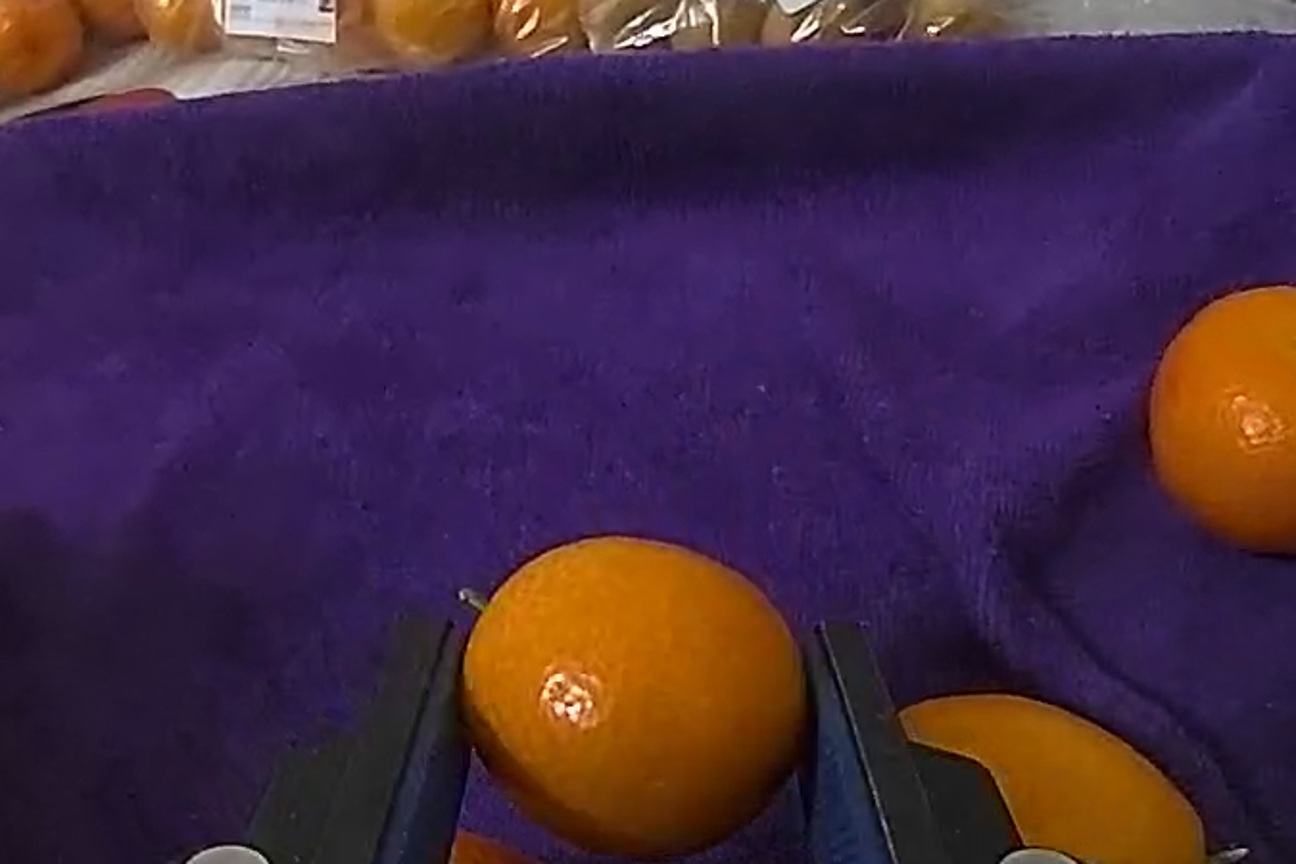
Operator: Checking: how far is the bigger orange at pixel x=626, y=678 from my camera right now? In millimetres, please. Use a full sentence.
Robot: The estimated depth of the bigger orange at pixel x=626, y=678 from the camera is 101mm.
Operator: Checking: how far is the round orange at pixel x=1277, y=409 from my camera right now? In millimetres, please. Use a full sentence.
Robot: The estimated depth of the round orange at pixel x=1277, y=409 from the camera is 145mm.
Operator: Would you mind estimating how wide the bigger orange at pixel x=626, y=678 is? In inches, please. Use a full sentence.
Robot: Measured across, the bigger orange at pixel x=626, y=678 comes to 1.2in.
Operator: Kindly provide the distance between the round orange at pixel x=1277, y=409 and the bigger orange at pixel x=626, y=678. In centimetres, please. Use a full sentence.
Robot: distance from the round orange at pixel x=1277, y=409 to the bigger orange at pixel x=626, y=678 is roughly 10.1cm
